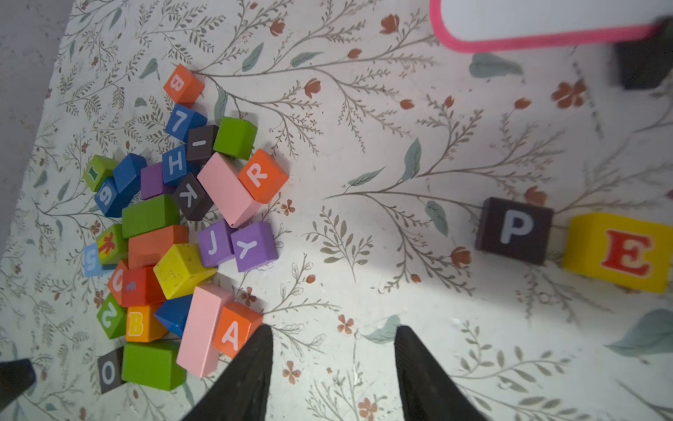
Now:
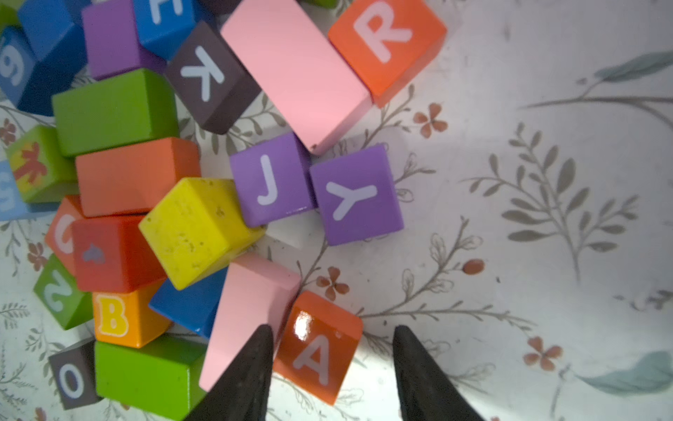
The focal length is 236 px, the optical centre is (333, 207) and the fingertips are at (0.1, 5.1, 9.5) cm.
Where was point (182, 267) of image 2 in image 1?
[170, 287]
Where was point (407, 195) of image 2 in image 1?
[280, 244]
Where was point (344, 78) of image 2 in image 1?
[243, 194]
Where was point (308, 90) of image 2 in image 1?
[230, 200]
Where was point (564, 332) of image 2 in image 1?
[353, 310]
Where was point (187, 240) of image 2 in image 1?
[173, 273]
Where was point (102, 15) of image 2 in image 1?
[149, 171]
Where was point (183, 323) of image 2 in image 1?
[169, 322]
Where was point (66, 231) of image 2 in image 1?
[119, 278]
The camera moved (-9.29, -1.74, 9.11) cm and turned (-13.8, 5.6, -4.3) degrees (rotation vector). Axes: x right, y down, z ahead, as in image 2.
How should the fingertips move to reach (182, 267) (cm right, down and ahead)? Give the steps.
Match in image 1: (170, 287)
Lens distortion: small, but non-square pixels can throw off triangulation
Depth by eye ≈ 9.2 cm
Right of the camera = (x − centre x) × depth / focal length = (182 − 333) × 9.2 / 236 = -5.9 cm
Down from the camera = (y − centre y) × depth / focal length = (267 − 207) × 9.2 / 236 = 2.3 cm
Offset = (right, down, depth) − fingertips = (-5.9, 2.3, 9.2) − (0.1, 5.1, 9.5) = (-6.0, -2.8, -0.3) cm
Is that point where the fingertips would close? no
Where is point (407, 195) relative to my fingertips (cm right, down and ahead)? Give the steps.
Match in image 1: (280, 244)
Lens distortion: small
Corrected for the turn = (280, 244) rotated by (13.8, -5.6, 4.3) degrees = (255, 182)
Disparity in x = 255 − 407 = -152 px
Pixels from centre = 255 − 333 = -78 px
Depth = (focal length × move right − pixels from centre × move ahead) / disparity = (236 × (-9.29) − (-78) × 9.11) / (-152) = (-2192.44 − (-710.58)) / (-152) = -1481.86 / (-152) = 9.7 cm
Right of the camera = (x − centre x) × depth / focal length = (407 − 333) × 9.7 / 236 = 3.0 cm
Down from the camera = (y − centre y) × depth / focal length = (195 − 207) × 9.7 / 236 = -0.5 cm
Offset = (right, down, depth) − fingertips = (3.0, -0.5, 9.7) − (0.1, 5.1, 9.5) = (2.9, -5.6, 0.2) cm
Is that point where the fingertips would close? no
